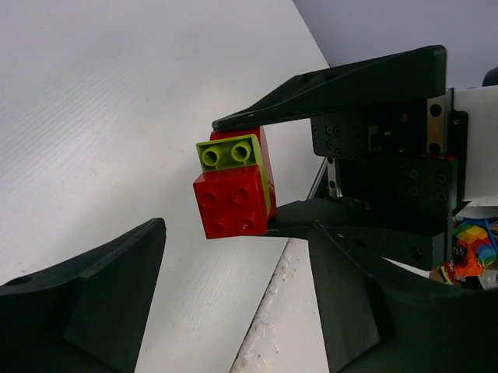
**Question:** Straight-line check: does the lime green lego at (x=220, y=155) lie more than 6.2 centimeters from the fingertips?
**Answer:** no

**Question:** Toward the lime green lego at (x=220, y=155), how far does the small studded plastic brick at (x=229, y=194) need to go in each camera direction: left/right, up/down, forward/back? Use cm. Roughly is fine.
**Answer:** left: 1, up: 2, forward: 1

